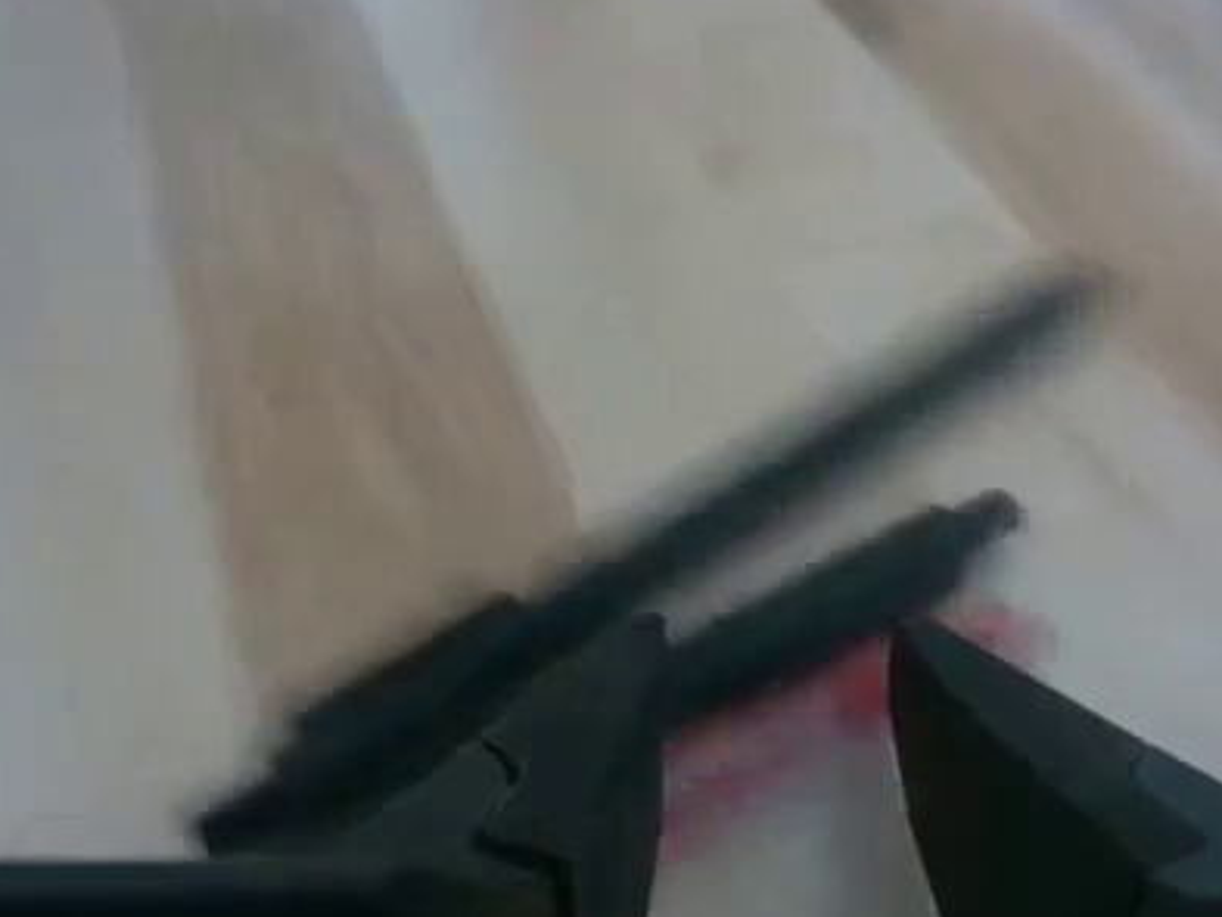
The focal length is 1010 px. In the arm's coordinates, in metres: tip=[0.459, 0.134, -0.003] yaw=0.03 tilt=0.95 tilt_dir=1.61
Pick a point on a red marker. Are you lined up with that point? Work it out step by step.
Red marker: at (775, 707)
Where the gripper would land, going straight down: (772, 703)
Gap right in the picture ~ 0.001 m
Gap up in the picture ~ -0.001 m
Picture right, in the arm's axes = (cos(yaw), sin(yaw)) = (cos(0.03), sin(0.03)) = (1.000, 0.030)
Picture up, in the arm's axes = (-sin(yaw), cos(yaw)) = (-0.030, 1.000)
Move = gap right * picture right + gap up * picture up = 0.001 * (1.000, 0.030) + (-0.001) * (-0.030, 1.000) = (0.001, -0.001) m
New position = tip + move = (0.459, 0.134) + (0.001, -0.001) = (0.460, 0.133) m
Length of the move = sqrt(0.001**2 + (-0.001)**2) = 0.001 m
Lined up (within 0.02 m)? 0.001 < 0.02, so yes
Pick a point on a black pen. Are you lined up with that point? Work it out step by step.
Black pen: at (651, 554)
Where the gripper would land, going straight down: (772, 703)
Gap right in the picture ~ -0.014 m
Gap up in the picture ~ 0.019 m
Picture right, in the arm's axes = (cos(yaw), sin(yaw)) = (cos(0.03), sin(0.03)) = (1.000, 0.030)
Picture up, in the arm's axes = (-sin(yaw), cos(yaw)) = (-0.030, 1.000)
Move = gap right * picture right + gap up * picture up = -0.014 * (1.000, 0.030) + 0.019 * (-0.030, 1.000) = (-0.015, 0.019) m
New position = tip + move = (0.459, 0.134) + (-0.015, 0.019) = (0.444, 0.153) m
Length of the move = sqrt((-0.015)**2 + 0.019**2) = 0.024 m
Lined up (within 0.02 m)? 0.024 >= 0.02, so no
